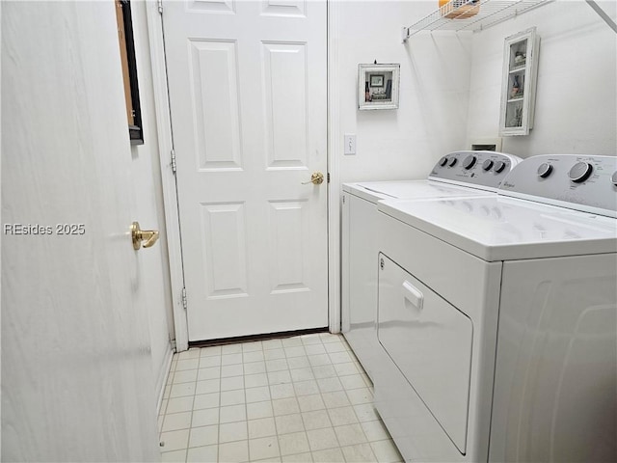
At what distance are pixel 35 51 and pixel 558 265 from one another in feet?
3.38

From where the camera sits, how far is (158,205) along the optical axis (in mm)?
2104

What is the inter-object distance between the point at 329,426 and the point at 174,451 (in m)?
0.62

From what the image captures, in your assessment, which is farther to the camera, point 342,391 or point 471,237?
point 342,391

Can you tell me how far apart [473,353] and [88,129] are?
939 mm

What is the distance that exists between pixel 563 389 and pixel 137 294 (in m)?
1.09

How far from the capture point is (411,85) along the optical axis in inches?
88.0

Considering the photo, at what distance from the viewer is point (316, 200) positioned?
2287mm

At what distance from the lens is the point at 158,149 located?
2.05m

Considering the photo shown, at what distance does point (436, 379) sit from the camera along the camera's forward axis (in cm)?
112

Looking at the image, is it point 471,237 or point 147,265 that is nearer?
point 471,237

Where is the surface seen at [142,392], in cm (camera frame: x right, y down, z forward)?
(-43, 42, 103)

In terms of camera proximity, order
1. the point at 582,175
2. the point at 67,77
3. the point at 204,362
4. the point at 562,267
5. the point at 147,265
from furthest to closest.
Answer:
the point at 204,362 > the point at 147,265 > the point at 582,175 > the point at 562,267 > the point at 67,77

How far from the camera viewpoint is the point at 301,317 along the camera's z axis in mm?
2406

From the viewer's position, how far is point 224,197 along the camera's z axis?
7.14 ft

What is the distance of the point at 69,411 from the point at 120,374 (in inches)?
10.3

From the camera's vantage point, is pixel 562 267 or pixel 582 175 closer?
pixel 562 267

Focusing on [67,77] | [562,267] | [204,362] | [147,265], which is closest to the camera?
[67,77]

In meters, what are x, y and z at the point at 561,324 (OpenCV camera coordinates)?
(0.58, 0.21, 0.90)

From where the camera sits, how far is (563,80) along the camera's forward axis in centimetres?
166

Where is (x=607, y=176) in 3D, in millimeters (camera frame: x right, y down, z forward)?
(878, -163, 1158)

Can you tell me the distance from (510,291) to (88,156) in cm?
89

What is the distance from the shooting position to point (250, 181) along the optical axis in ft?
7.16
